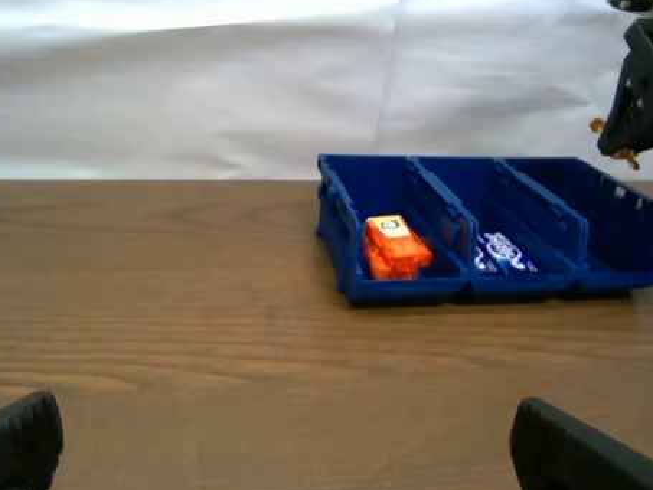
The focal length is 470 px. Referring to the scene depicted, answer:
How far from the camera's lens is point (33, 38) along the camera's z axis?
48.0 cm

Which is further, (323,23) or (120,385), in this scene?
(323,23)

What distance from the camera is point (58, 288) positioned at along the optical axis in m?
0.379

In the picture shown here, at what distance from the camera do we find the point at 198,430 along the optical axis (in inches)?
10.96

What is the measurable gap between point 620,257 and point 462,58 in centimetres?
28.6

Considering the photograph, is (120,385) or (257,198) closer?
(120,385)

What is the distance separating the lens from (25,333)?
1.077ft

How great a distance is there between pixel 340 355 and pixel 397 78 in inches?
14.68

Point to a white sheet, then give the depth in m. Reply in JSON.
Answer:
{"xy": [114, 78], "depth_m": 0.517}

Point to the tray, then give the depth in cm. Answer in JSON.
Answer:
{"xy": [402, 291], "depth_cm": 38.8}

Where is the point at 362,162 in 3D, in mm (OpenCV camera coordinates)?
(36, -85, 491)

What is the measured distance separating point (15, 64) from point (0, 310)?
305 mm

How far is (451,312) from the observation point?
1.355ft

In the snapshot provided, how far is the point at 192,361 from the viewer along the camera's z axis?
32.7 cm

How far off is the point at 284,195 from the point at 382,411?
337 millimetres

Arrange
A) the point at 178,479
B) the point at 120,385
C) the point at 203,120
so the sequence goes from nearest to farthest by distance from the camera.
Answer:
the point at 178,479 < the point at 120,385 < the point at 203,120

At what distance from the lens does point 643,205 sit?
1.511 ft

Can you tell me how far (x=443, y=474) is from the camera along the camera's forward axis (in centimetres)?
27.6

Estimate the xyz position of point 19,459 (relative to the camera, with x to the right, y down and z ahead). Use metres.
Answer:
(-0.057, 0.040, 0.081)
